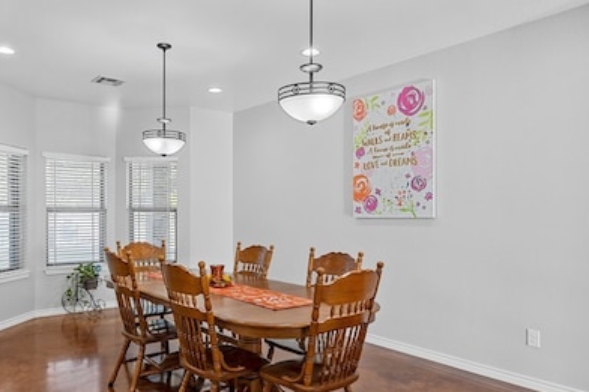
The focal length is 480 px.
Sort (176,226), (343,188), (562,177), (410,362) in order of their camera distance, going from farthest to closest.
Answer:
(176,226) → (343,188) → (410,362) → (562,177)

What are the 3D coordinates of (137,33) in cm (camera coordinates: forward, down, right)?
(362, -124, -121)

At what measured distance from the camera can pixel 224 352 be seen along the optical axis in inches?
110

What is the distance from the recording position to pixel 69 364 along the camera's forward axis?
3.84 meters

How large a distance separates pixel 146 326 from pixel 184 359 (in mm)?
620

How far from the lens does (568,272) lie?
343 cm

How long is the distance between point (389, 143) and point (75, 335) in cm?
368

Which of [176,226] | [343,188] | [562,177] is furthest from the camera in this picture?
[176,226]

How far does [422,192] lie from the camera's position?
424 centimetres

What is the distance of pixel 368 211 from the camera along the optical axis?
465 cm

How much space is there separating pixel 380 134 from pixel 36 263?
4.28 m

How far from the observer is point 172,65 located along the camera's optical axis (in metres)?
4.44

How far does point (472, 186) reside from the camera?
397 cm

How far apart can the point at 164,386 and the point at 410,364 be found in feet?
6.68

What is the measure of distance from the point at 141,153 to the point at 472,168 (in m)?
4.10

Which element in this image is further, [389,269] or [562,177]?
[389,269]

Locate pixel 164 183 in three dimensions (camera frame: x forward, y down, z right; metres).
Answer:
(6.21, -0.16, -1.72)

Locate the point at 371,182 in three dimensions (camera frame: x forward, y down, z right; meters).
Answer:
(4.62, -0.12, 0.72)

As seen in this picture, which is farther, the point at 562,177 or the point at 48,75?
the point at 48,75

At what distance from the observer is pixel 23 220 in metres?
5.37

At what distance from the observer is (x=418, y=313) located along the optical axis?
14.1ft

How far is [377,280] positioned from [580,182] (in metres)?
1.85

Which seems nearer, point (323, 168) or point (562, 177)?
point (562, 177)
